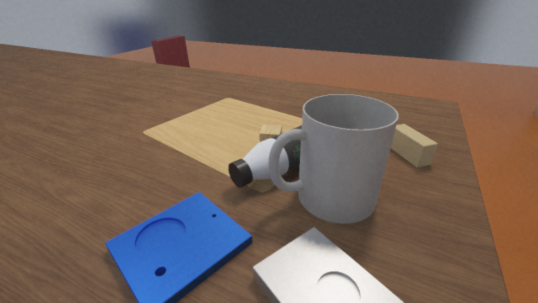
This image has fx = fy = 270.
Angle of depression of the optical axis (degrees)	31
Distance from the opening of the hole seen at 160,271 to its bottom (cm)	0.7
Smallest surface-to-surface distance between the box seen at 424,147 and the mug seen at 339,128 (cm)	8.4
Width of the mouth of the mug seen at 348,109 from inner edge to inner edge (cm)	8.2
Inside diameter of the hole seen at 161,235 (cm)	4.4
